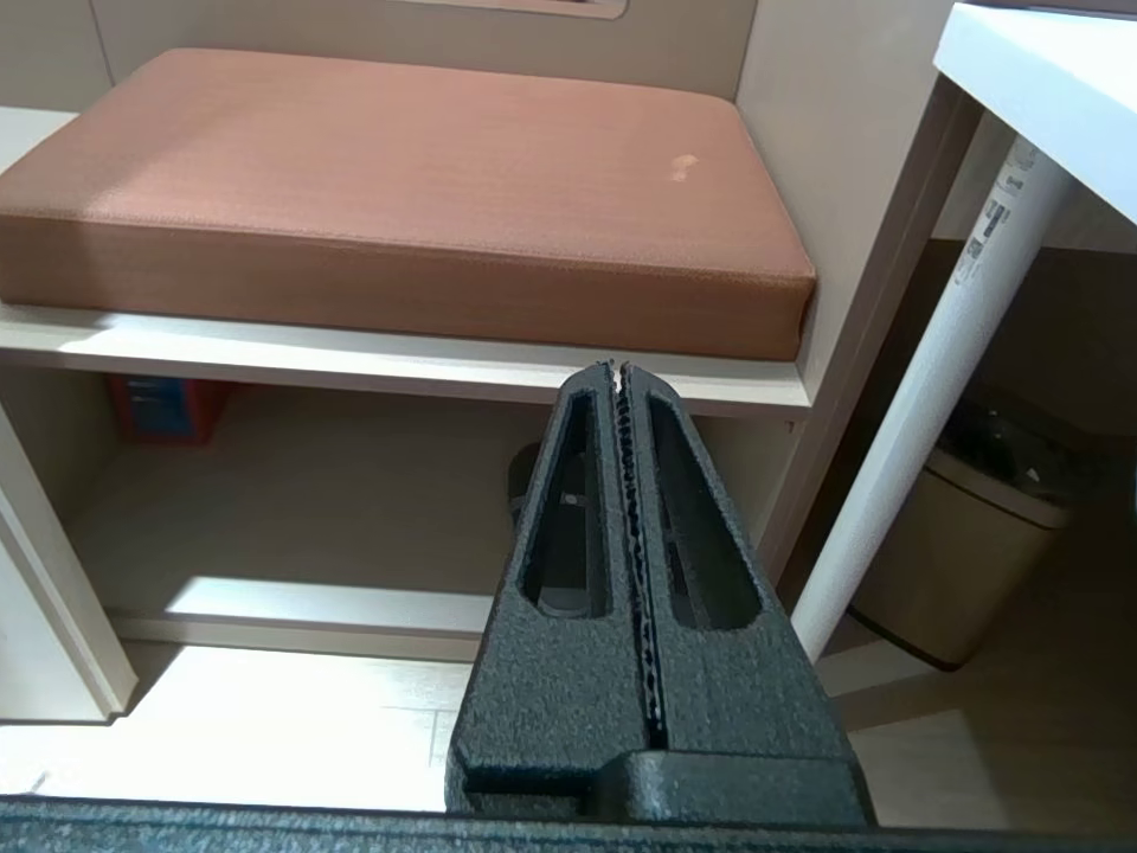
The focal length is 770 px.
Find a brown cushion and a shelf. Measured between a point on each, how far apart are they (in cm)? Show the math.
Brown cushion: pixel (396, 177), depth ≈ 66.8 cm
Shelf: pixel (373, 363), depth ≈ 61.8 cm
Offset in the image plane ≈ 16.8 cm
Depth offset = 66.8 - 61.8 = 5.0 cm
Straight-line distance = √(offset in the image plane² + depth offset²) = √(16.8² + 5.0²) = 17.5 cm
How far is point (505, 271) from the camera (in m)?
0.607
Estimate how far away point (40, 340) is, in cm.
61.2
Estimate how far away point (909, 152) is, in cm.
48.2
